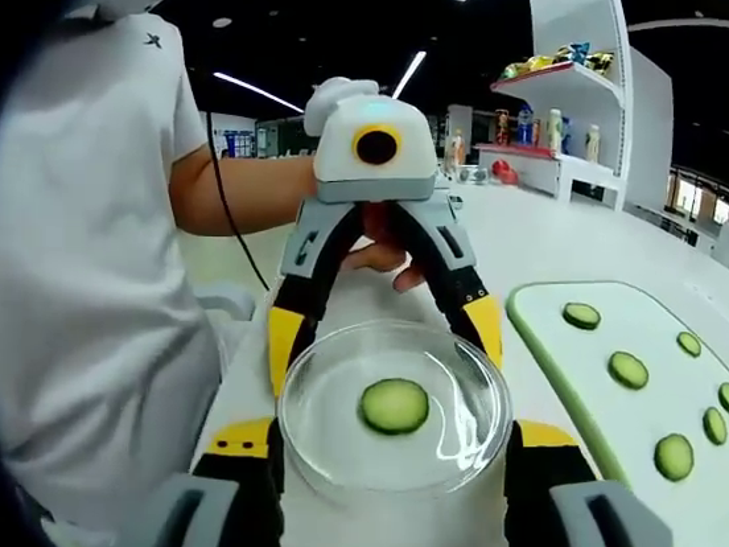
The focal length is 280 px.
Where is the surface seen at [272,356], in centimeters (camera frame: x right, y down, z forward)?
(-4.8, 4.2, 13.5)

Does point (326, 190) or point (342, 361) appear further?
point (326, 190)

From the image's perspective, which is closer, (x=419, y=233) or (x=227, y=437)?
(x=227, y=437)

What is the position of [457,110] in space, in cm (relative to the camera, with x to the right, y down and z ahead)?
(193.1, -363.8, 518.3)

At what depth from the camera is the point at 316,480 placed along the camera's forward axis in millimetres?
91

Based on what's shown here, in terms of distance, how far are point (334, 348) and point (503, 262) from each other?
22.2 centimetres

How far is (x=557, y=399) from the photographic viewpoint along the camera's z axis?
0.11 meters

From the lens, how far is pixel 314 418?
12.0 centimetres

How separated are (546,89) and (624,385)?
132.7 centimetres

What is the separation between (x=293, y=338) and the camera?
13.7 centimetres

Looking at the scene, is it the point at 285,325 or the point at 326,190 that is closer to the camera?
the point at 285,325

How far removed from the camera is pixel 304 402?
0.419 ft

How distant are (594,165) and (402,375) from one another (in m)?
1.06

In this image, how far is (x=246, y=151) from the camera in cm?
584.7

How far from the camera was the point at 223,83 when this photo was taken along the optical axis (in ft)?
13.10

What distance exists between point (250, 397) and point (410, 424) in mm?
87

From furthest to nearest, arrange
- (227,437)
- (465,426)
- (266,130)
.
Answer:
(266,130), (465,426), (227,437)

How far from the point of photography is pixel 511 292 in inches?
8.66

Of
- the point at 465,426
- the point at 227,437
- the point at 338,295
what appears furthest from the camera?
the point at 338,295

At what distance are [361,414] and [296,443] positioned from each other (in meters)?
0.03

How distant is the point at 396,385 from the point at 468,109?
6603mm

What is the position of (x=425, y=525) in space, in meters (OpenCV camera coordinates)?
(0.020, 0.092, 0.070)

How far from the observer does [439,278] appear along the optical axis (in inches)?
6.34
